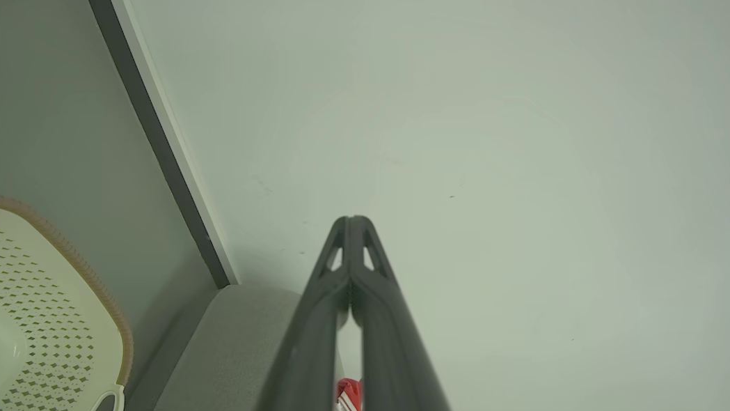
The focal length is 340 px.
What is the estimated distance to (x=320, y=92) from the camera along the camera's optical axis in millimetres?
411

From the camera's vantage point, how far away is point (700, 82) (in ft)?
1.189

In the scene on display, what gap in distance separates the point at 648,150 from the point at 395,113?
0.971 feet

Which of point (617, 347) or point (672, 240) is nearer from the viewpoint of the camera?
point (672, 240)

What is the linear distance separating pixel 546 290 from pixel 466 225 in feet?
0.573

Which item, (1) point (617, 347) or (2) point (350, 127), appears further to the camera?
(1) point (617, 347)

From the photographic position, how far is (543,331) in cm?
54.6

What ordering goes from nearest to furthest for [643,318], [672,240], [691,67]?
[691,67], [672,240], [643,318]

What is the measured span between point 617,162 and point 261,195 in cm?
46.4

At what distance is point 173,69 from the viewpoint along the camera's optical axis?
43.7 centimetres

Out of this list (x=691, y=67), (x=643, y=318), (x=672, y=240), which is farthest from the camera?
(x=643, y=318)

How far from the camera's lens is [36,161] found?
34.5 cm

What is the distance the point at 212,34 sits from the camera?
0.403 meters

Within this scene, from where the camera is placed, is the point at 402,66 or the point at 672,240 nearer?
the point at 402,66

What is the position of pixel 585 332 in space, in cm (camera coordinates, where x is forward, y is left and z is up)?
(54.6, -36.1, -20.8)

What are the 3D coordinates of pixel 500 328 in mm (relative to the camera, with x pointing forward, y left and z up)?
(566, -229, -207)

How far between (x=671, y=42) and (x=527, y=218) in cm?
23.1

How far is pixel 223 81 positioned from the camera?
42.9 cm

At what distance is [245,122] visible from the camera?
449 mm

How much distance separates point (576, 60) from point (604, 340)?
46.1cm

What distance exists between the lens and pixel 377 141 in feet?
1.390

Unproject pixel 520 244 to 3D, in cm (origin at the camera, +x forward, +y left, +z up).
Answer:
(45.1, -20.7, -5.1)

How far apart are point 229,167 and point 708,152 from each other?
61.5 centimetres
